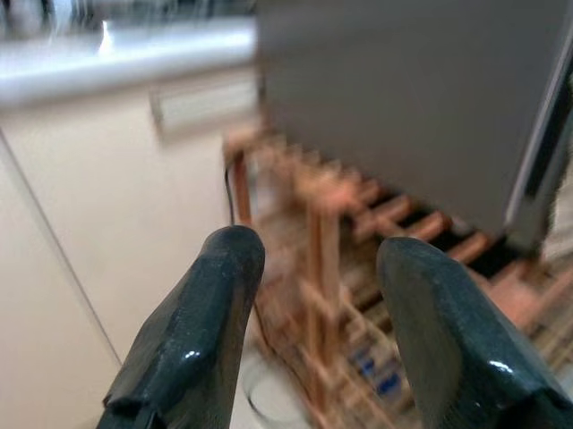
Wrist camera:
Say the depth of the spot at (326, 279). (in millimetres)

~532 millimetres

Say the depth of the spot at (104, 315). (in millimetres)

~629 millimetres

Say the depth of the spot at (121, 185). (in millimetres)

~543 millimetres

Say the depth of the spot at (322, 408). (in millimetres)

~782 millimetres

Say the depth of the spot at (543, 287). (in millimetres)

~319 millimetres

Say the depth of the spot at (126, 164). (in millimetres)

~533 millimetres

